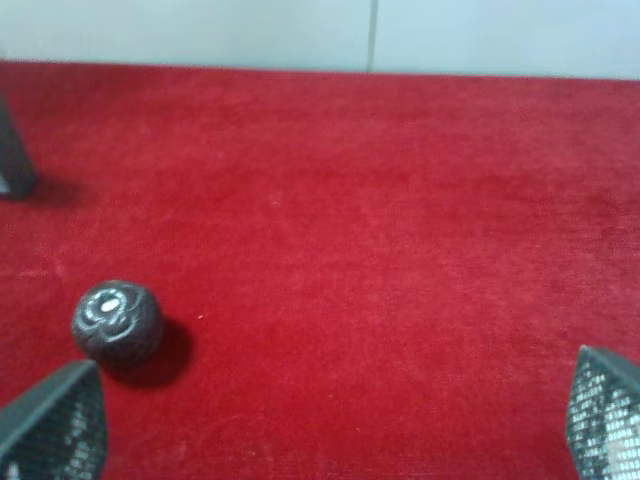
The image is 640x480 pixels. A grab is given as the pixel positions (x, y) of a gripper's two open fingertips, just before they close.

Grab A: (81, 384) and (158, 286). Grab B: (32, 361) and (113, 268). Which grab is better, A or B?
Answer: A

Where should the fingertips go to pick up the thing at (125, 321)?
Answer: [[67, 362], [177, 307]]

